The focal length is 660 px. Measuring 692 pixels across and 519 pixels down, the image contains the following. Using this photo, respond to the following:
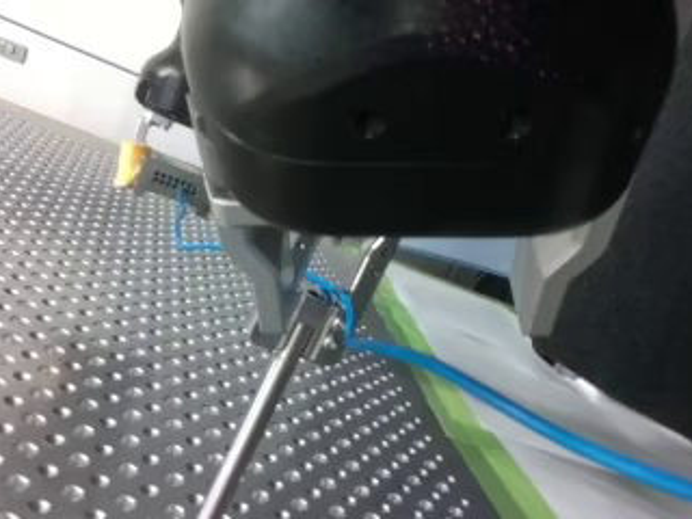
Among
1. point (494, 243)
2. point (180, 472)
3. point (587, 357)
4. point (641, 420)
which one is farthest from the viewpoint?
point (494, 243)

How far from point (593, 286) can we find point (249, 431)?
0.74m

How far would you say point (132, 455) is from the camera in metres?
0.29

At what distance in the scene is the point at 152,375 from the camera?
35.2cm

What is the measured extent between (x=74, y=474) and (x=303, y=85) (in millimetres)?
231

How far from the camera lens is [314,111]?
0.09 m

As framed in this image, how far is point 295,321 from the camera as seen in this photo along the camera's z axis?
0.20 meters

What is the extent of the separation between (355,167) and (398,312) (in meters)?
0.58

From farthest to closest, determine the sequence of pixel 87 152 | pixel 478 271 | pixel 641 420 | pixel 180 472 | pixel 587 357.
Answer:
pixel 478 271 > pixel 587 357 > pixel 641 420 > pixel 87 152 > pixel 180 472

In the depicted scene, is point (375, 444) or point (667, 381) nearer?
point (375, 444)

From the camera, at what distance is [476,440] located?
45.9 centimetres

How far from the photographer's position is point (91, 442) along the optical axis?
0.28m

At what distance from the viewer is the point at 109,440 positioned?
11.35 inches

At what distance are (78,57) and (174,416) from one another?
99.6cm

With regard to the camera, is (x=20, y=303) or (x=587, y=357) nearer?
(x=20, y=303)

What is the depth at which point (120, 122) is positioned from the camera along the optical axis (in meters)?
1.19

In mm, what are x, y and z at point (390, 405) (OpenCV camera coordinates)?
(30, 100, 448)

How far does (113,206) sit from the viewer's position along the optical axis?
57.4 cm

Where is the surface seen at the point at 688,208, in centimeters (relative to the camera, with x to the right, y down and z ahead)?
(41.1, -6.1, 78.6)

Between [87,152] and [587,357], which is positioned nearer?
[87,152]

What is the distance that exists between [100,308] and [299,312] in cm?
24.1

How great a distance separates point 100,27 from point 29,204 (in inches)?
29.75

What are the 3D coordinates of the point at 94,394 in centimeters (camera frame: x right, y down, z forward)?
(-12.0, 6.5, 31.5)
